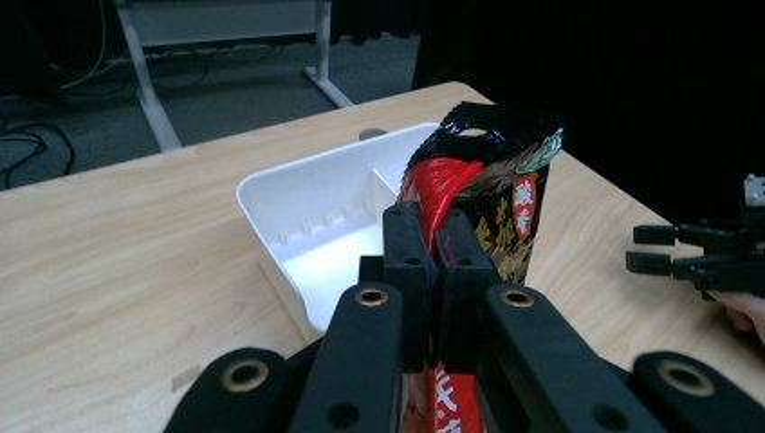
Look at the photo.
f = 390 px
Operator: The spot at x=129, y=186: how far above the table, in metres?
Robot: About 0.000 meters
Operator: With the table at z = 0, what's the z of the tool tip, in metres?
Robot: About 0.231 meters
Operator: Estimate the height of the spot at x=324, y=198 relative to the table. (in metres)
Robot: About 0.045 meters
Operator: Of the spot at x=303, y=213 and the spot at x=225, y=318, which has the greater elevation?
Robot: The spot at x=303, y=213
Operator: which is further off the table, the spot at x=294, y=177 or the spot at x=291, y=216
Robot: The spot at x=294, y=177
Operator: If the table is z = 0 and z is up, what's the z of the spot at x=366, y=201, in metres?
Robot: About 0.023 meters
